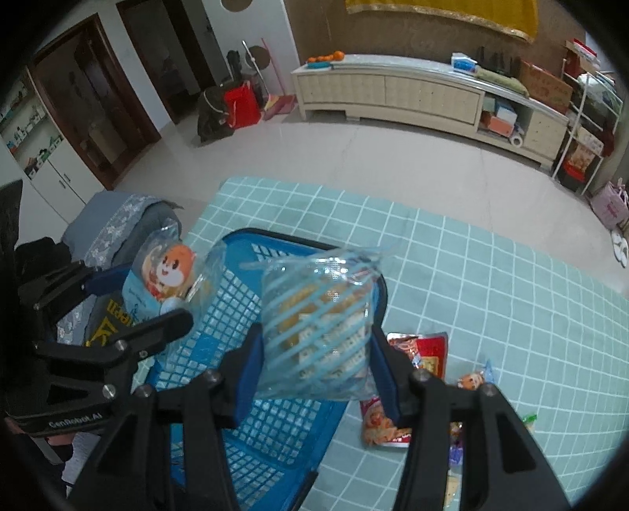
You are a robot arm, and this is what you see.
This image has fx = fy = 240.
> How much more distant from the viewpoint is pixel (500, 140) than pixel (287, 316)?
Options: 44.4 cm | 139.5 cm | 25.1 cm | 78.7 cm
78.7 cm
> Depth to pixel (365, 409), please.
Options: 15.3 cm | 22.0 cm
22.0 cm
> Is pixel (474, 170) nearer the camera than pixel (504, 233), or is it the reverse?
Options: pixel (474, 170) | pixel (504, 233)
pixel (504, 233)
